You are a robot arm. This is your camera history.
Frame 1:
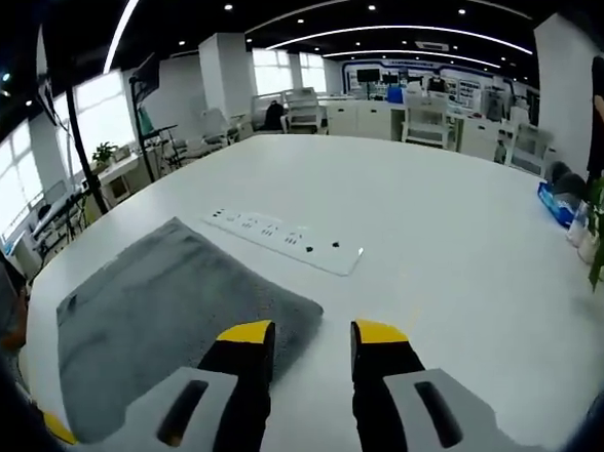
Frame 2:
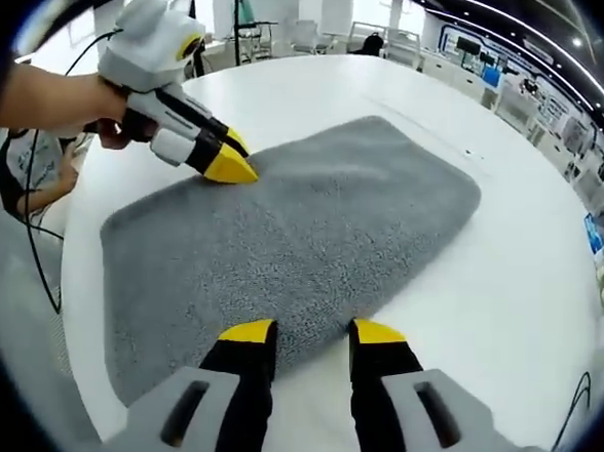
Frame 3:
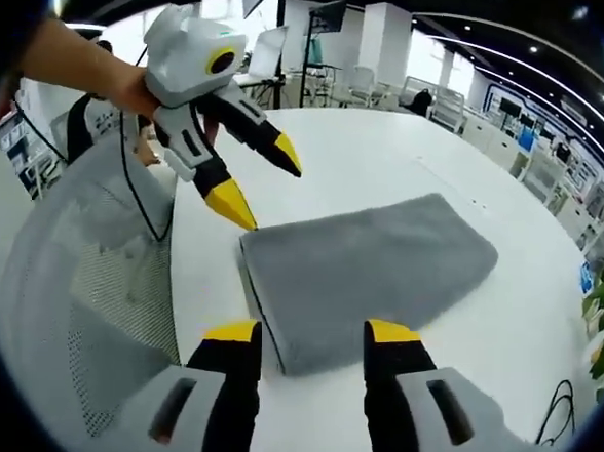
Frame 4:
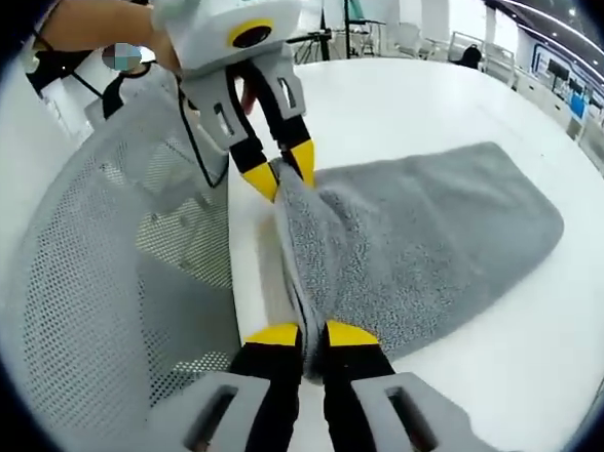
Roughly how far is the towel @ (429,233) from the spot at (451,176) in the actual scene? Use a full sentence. The vector from the towel @ (429,233) to the spot at (451,176) has a length of 0.094m.
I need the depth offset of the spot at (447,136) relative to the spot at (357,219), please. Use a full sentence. The spot at (447,136) is farther from the camera than the spot at (357,219) by 0.086m.
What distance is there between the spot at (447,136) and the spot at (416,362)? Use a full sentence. The vector from the spot at (447,136) to the spot at (416,362) has a length of 0.321m.
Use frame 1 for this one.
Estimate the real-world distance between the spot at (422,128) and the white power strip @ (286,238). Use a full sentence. The spot at (422,128) and the white power strip @ (286,238) are 2.233m apart.
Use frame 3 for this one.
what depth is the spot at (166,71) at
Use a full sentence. In camera coordinates, the spot at (166,71) has a depth of 0.108m.
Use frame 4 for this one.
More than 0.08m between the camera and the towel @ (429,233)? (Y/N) Y.
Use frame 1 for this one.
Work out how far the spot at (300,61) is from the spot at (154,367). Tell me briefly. Straight-line distance, the spot at (300,61) to the spot at (154,367): 7.111m.
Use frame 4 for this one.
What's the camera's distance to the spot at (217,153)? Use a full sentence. The camera is separated from the spot at (217,153) by 0.303m.
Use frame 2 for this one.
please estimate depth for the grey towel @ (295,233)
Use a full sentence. In camera coordinates, the grey towel @ (295,233) has a depth of 0.154m.
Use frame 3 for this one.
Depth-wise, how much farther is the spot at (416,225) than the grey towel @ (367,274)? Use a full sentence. The difference in camera distance, the spot at (416,225) minus the grey towel @ (367,274), is 0.069m.
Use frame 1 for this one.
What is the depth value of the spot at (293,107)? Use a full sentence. Measured from the camera, the spot at (293,107) is 2.461m away.
